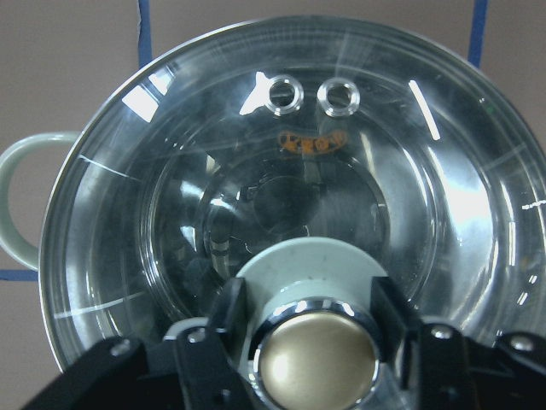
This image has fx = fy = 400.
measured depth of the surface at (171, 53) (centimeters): 16
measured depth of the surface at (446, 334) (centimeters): 11
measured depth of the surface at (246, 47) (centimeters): 17
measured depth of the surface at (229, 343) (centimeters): 12
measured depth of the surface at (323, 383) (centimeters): 13
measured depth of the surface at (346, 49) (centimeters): 18
